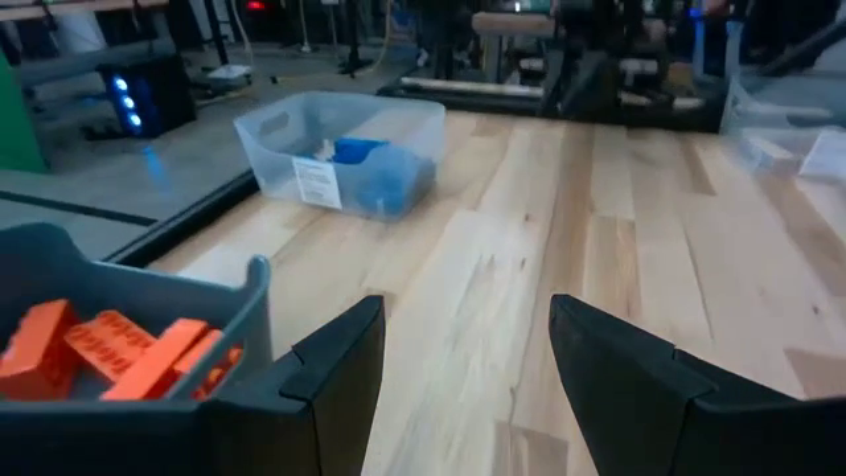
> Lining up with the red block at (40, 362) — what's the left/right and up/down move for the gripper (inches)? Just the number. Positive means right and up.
-9.0, -3.5
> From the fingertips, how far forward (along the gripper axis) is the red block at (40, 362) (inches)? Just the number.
4.1
